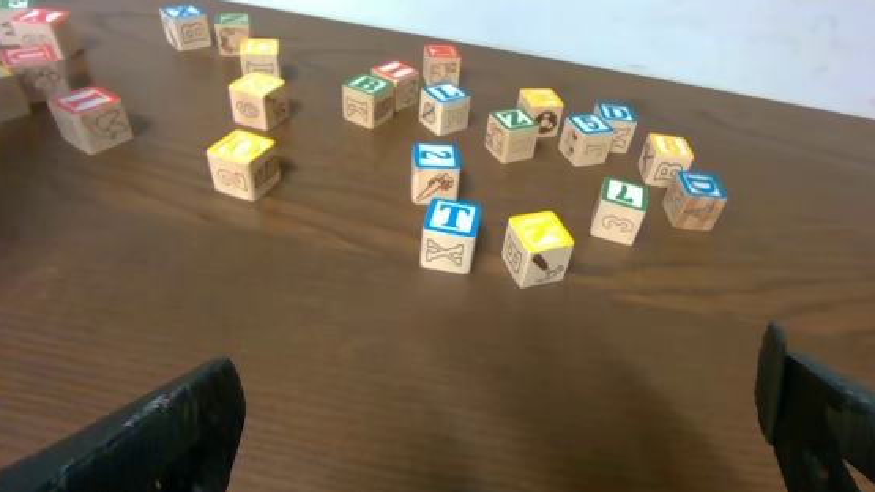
If the gripper were to line up with the yellow cube located at column 536, row 240, would it shift left or right?
Answer: Right.
distance from fingertips to the blue-lettered wooden cube located at column 448, row 226?
Answer: Approx. 7.5 inches.
Along the direction of approach, how far does the yellow cube located at column 536, row 240 lie ahead of the tips?
Answer: Approx. 7.1 inches.
